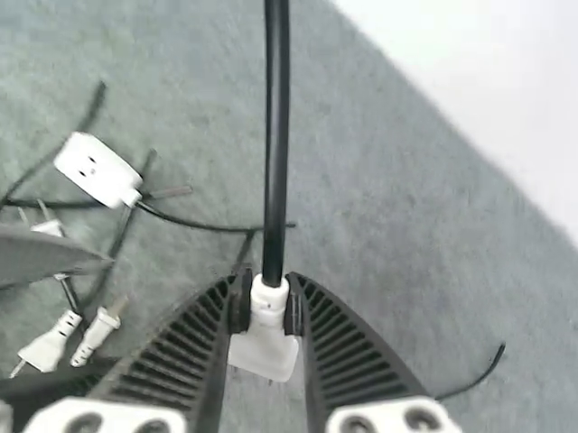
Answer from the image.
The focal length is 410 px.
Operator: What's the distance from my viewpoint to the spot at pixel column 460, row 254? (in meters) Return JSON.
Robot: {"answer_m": 0.388}
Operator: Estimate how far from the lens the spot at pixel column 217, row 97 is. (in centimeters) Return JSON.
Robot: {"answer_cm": 33.9}
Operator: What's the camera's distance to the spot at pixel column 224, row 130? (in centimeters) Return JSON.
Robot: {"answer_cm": 33.6}
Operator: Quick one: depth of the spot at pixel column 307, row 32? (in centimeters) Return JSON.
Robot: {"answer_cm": 37.4}
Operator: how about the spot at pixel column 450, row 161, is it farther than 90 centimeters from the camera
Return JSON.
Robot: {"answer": false}
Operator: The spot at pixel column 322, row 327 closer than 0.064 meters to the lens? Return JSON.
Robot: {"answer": false}
